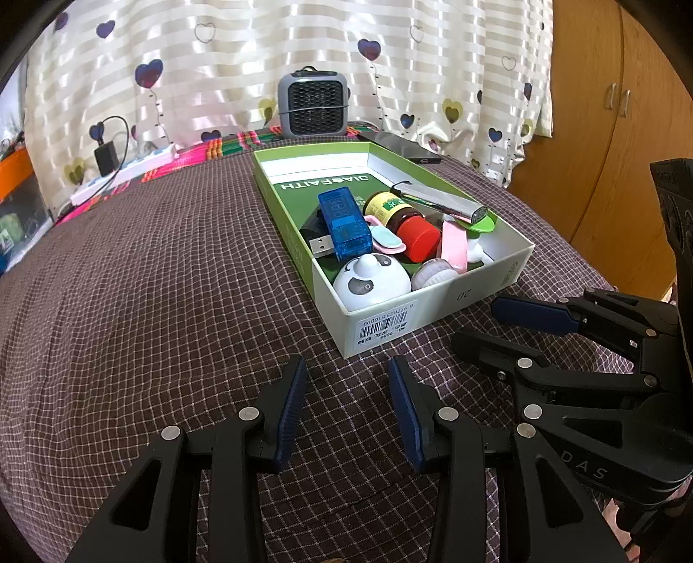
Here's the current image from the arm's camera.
<question>Distance, the checked tablecloth seen at (152, 282) to the surface at (227, 195)? Tell me briefly.</question>
<answer>~13.9 centimeters</answer>
<question>distance camera the checked tablecloth seen at (152, 282)
Tell me briefly.</question>
<answer>Maybe 16.1 centimeters.</answer>
<question>Is the surface at (522, 212) in front of the surface at (445, 115), as seen from the camera? Reply YES or NO.</question>
<answer>YES.</answer>
<question>Camera distance of the surface at (318, 326)? Answer in a sentence.</question>
<answer>That's 14.3 centimeters.</answer>
<question>Does the surface at (186, 143) lie beyond 90 centimeters of the camera? Reply YES or NO.</question>
<answer>NO.</answer>
<question>The surface at (227, 195) is how far from the camera? Tell me briefly.</question>
<answer>Approximately 25.7 centimeters.</answer>
<question>Estimate how far from the lens the surface at (553, 278) is. Answer in a sentence.</question>
<answer>It's about 17.5 centimeters away.</answer>
